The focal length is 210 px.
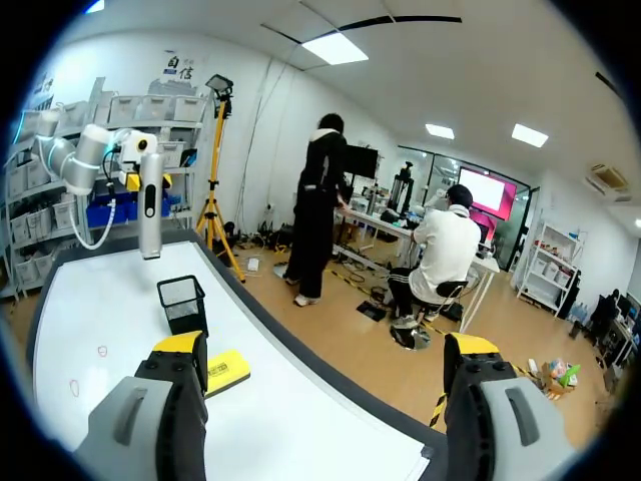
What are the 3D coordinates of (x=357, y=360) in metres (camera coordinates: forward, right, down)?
(1.269, 0.212, 0.778)

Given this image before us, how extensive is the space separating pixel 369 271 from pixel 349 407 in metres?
2.45

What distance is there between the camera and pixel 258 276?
2054 millimetres

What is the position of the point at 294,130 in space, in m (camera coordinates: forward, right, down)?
(2.891, -0.471, -1.754)

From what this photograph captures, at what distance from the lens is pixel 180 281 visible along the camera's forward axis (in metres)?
0.31

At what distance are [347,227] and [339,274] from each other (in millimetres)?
1085

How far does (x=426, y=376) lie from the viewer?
45.25 inches

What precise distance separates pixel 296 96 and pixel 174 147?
2076 millimetres

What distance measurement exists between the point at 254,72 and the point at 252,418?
322.0 cm

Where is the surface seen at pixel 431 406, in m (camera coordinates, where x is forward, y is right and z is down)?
(0.901, 0.654, 0.999)

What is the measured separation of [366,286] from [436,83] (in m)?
2.88

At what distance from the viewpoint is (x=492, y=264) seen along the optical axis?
54.22 inches

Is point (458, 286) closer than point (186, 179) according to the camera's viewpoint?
Yes

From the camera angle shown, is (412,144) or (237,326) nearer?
(237,326)

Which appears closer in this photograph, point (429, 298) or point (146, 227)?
point (146, 227)

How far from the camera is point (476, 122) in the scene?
2.55 m

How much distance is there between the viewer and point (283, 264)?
237.5 cm

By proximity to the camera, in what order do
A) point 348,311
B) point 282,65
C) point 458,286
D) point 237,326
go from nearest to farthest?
point 237,326, point 458,286, point 348,311, point 282,65

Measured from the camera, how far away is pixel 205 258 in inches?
23.16

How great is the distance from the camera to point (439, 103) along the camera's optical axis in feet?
8.27

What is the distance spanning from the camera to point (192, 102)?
1.29 meters

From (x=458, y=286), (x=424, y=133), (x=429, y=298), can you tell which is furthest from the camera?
(x=424, y=133)

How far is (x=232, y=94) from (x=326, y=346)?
290.1 centimetres
